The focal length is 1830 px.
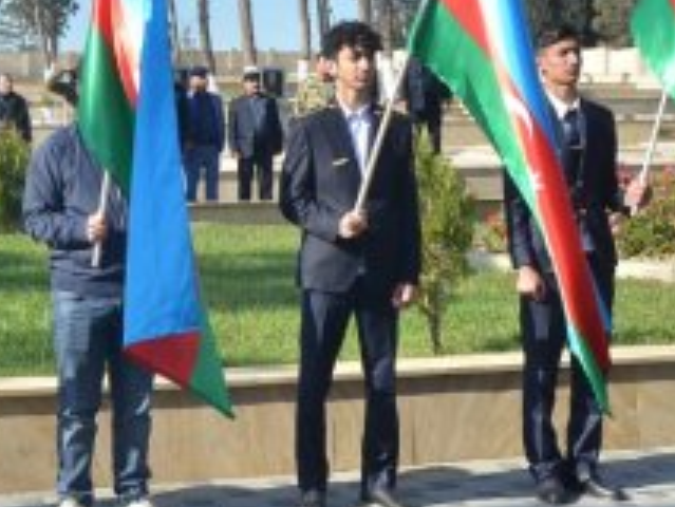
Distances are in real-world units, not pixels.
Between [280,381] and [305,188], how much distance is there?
3.50 feet

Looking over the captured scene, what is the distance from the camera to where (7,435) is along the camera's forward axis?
295 inches

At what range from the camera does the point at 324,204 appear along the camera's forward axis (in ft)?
23.2

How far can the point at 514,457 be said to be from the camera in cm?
830

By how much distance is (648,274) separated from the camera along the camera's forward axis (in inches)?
533

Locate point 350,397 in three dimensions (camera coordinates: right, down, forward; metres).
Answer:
(0.05, 0.62, 7.97)

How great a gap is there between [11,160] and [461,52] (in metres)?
10.8

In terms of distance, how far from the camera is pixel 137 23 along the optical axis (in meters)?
6.42

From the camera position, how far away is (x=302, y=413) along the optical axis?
710 cm

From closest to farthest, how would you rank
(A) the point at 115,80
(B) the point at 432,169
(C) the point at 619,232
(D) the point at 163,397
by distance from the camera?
(A) the point at 115,80
(D) the point at 163,397
(B) the point at 432,169
(C) the point at 619,232

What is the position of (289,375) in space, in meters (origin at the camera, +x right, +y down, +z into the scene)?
(-0.20, 0.52, 7.85)

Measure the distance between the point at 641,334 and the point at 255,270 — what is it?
163 inches

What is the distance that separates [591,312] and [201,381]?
149 cm

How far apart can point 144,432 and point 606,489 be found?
1920 millimetres

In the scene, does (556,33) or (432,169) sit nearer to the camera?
(556,33)

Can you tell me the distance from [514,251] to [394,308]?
57 centimetres

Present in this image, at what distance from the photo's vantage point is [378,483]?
729 centimetres

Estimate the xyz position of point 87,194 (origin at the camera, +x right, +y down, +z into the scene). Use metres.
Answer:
(-0.93, -0.22, 6.77)

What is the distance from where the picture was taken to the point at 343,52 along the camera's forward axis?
7.06 metres

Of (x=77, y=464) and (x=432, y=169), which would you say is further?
(x=432, y=169)

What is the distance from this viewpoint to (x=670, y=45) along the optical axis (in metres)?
7.74

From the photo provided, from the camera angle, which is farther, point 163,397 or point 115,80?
point 163,397

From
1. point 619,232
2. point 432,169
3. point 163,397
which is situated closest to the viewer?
point 163,397
